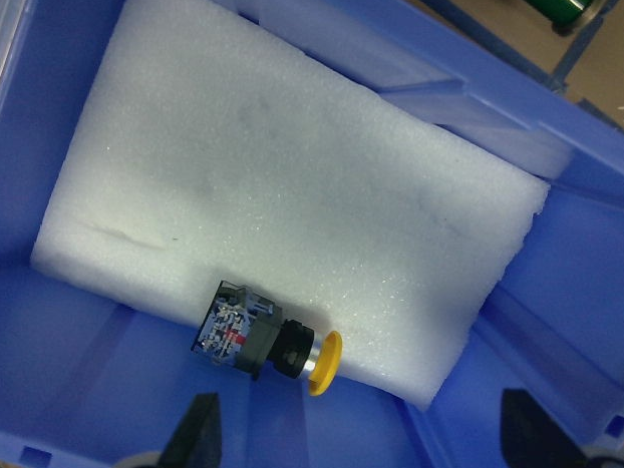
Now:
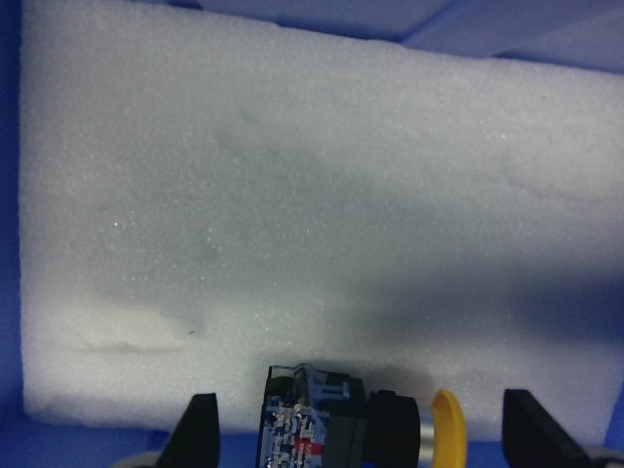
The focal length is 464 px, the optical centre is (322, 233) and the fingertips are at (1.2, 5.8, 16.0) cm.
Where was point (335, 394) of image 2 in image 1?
[263, 309]
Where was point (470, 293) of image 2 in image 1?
[371, 272]
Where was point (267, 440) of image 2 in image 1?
[209, 324]
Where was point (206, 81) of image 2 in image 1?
[244, 72]
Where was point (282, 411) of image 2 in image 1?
[225, 307]
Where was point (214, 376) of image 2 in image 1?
[180, 275]
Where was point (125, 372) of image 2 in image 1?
[117, 252]
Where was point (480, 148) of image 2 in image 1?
[407, 179]
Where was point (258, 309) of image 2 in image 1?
[227, 238]
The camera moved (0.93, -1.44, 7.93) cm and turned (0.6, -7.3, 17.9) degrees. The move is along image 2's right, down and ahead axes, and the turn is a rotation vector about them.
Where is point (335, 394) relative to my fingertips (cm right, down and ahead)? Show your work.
In image 1: (263, 309)
Lens distortion: small
With the camera's turn undone = (263, 309) rotated by (-0.6, 7.3, -17.9) degrees = (348, 319)
Parallax in y = 319 − 394 = -75 px
Pixels from centre = 319 − 233 = 86 px
Depth = (focal length × move down − pixels from centre × move ahead) ÷ parallax = (464 × (-1.44) − 86 × 7.93) ÷ (-75) = (-668.16 − 681.98) ÷ (-75) = -1350.14 ÷ (-75) = 18.0 cm
Right of the camera = (x − centre x) × depth ÷ focal length = (335 − 322) × 18.0 ÷ 464 = 0.5 cm
Down from the camera = (y − centre y) × depth ÷ focal length = (394 − 233) × 18.0 ÷ 464 = 6.2 cm
Offset = (right, down, depth) − fingertips = (0.5, 6.2, 18.0) − (1.2, 5.8, 16.0) = (-0.7, 0.4, 2.0) cm
Between the fingers? no
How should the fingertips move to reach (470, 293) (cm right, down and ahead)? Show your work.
In image 1: (371, 272)
Lens distortion: small
With the camera's turn undone = (371, 272) rotated by (-0.6, 7.3, -17.9) degrees = (442, 251)
Parallax in y = 251 − 293 = -42 px
Pixels from centre = 251 − 233 = 18 px
Depth = (focal length × move down − pixels from centre × move ahead) ÷ parallax = (464 × (-1.44) − 18 × 7.93) ÷ (-42) = (-668.16 − 142.74) ÷ (-42) = -810.9 ÷ (-42) = 19.3 cm
Right of the camera = (x − centre x) × depth ÷ focal length = (470 − 322) × 19.3 ÷ 464 = 6.2 cm
Down from the camera = (y − centre y) × depth ÷ focal length = (293 − 233) × 19.3 ÷ 464 = 2.5 cm
Offset = (right, down, depth) − fingertips = (6.2, 2.5, 19.3) − (1.2, 5.8, 16.0) = (5.0, -3.3, 3.3) cm
Between the fingers? no
